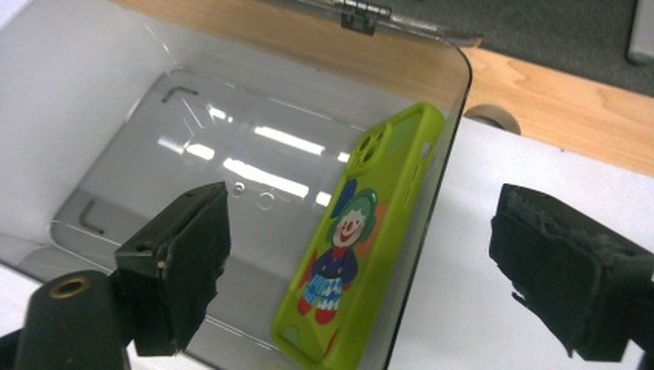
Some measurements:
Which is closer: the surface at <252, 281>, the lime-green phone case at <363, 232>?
lime-green phone case at <363, 232>
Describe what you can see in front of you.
A clear, grey-tinted plastic bin sits on a white surface with light wood behind it. Inside the bin, a lime-green phone case with a cartoon clown on it leans against the right side. Two dark gripper fingers reach into view from the left and right.
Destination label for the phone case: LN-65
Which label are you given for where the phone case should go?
LN-65
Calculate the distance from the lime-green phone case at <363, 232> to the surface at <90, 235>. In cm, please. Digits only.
19.0
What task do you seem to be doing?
I seem to be either picking a phone case out of a clear bin or placing it there.
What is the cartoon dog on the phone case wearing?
It's a clown, not a dog, in a dark top and blue-and-white bottoms.
